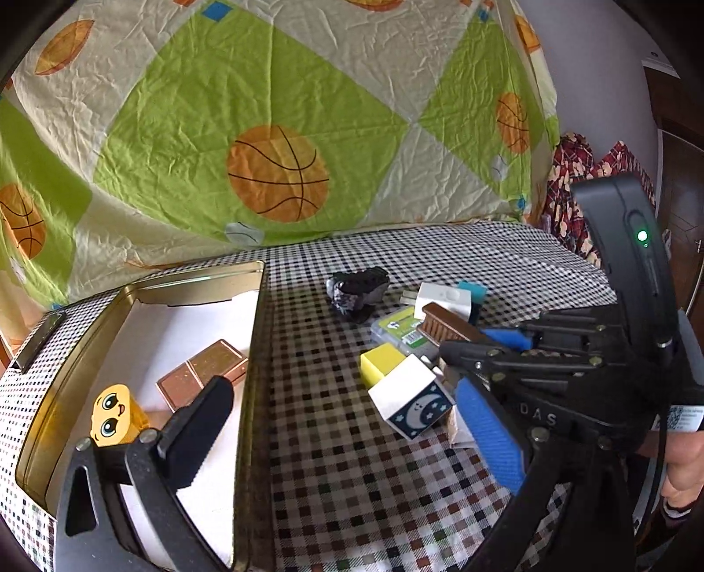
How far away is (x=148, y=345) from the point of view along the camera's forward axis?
22.7 cm

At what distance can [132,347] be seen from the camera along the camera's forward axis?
0.220m

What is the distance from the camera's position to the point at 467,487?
120 mm

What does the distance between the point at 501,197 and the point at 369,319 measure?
506mm

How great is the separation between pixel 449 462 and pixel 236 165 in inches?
16.50

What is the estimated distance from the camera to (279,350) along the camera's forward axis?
0.236 m

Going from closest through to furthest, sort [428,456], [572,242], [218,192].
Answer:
[428,456] < [218,192] < [572,242]

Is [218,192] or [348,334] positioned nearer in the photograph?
[348,334]

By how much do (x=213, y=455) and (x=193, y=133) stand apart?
1.272ft

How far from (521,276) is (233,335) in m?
0.395

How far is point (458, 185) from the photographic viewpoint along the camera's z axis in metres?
0.478

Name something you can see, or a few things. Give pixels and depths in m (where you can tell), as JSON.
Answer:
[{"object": "yellow face-printed toy brick", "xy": [115, 416]}, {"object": "copper foil-wrapped bar", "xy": [203, 372], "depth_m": 0.180}, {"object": "basketball-print sheet", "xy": [277, 172], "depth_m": 0.360}]

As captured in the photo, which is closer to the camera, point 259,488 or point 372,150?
point 259,488

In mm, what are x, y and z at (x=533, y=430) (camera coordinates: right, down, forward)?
(60, 41, 61)

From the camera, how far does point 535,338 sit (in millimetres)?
140

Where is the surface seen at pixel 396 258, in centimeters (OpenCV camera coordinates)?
(7.8, -6.4, 39.6)

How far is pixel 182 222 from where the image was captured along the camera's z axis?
35.6 cm

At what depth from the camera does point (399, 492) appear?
0.124 meters
